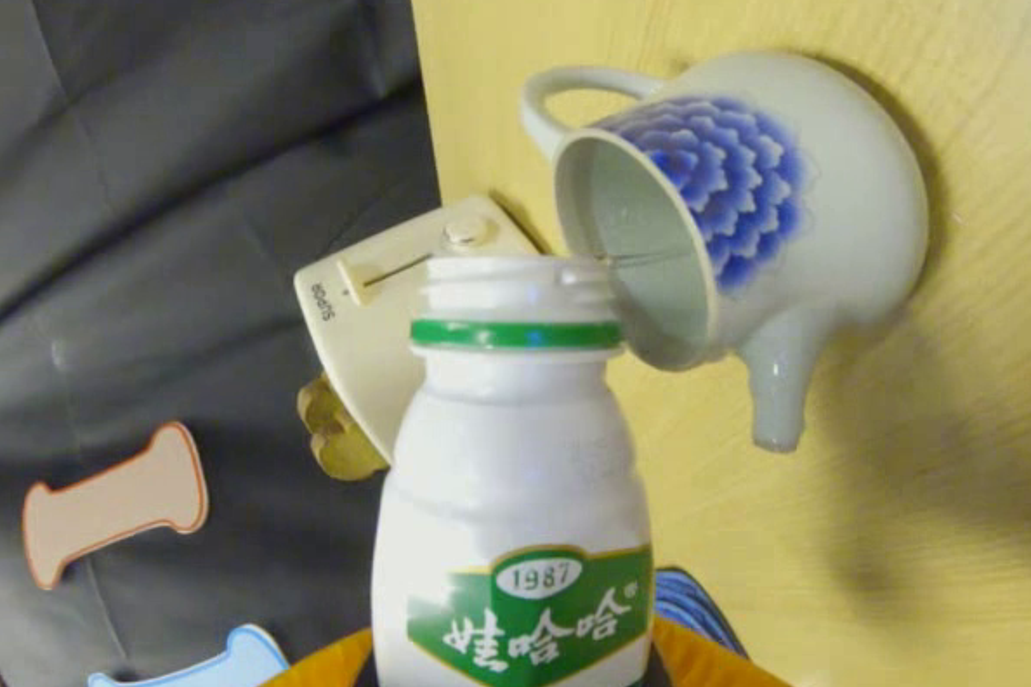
**What's the z-distance of the lid from the camera (cm)?**
about 8.2 centimetres

**Longest side of the lid — how long (cm)?**
about 3.1 centimetres

